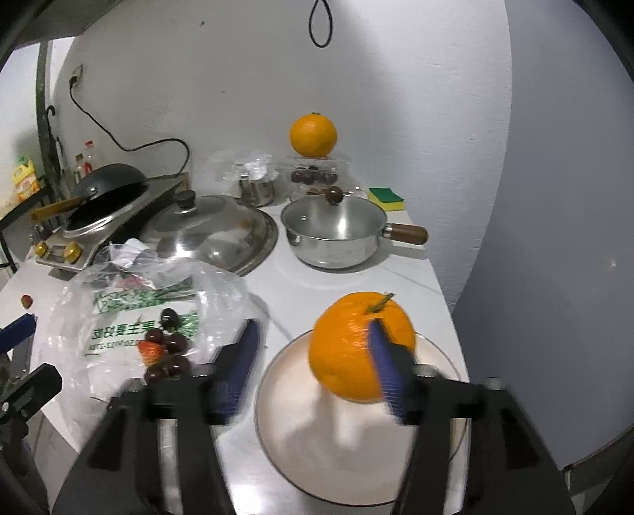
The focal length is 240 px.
Input: Camera-to-surface at (371,455) range?
Output: 6.0in
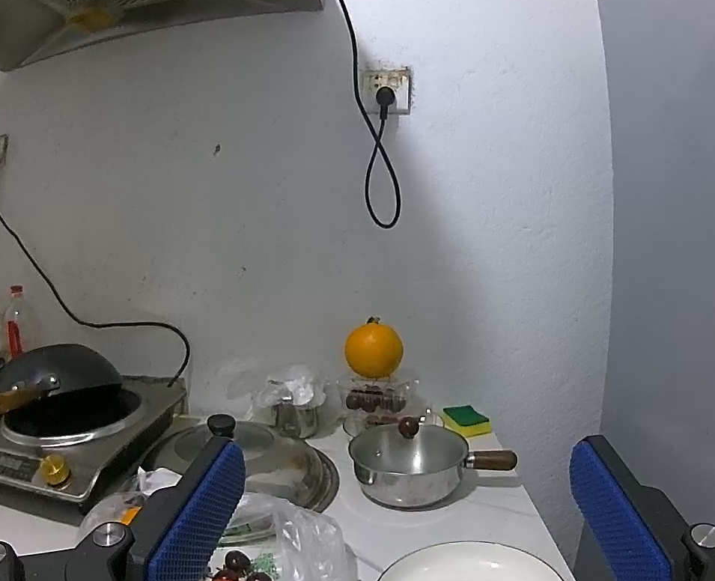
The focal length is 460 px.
Input: Camera-to-surface at (99,50) range?
Output: 33.6in
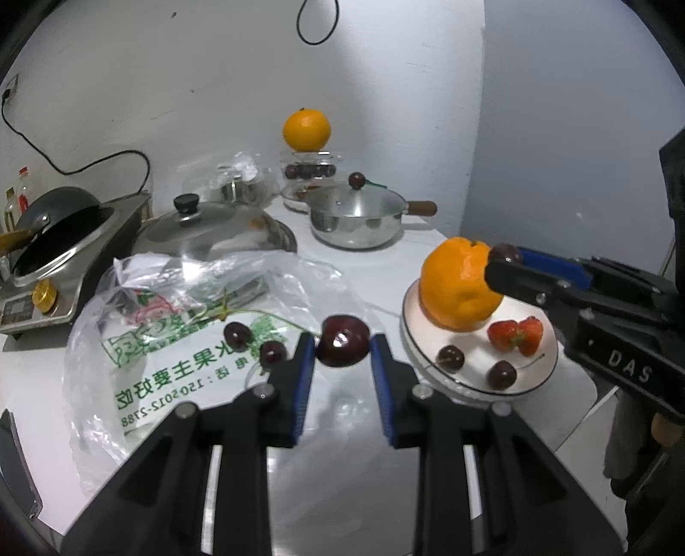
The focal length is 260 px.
Input: Camera-to-surface at (251,464) range?
Output: 1.9in
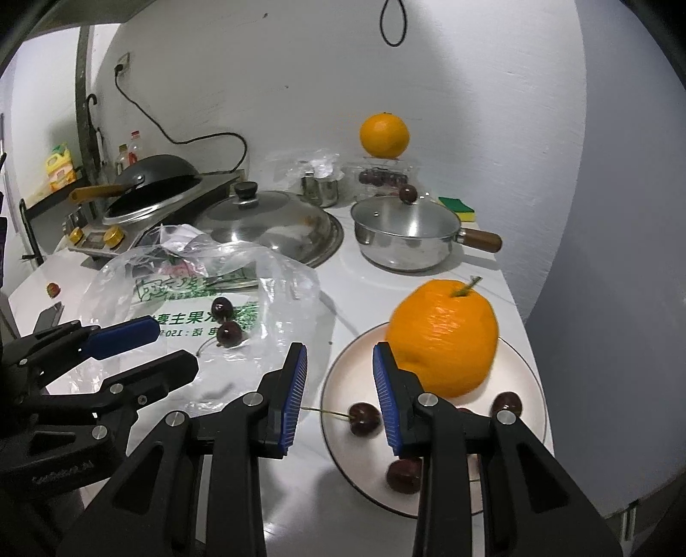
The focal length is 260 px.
Input: Camera-to-surface at (280,406) range?
Output: 3.0in
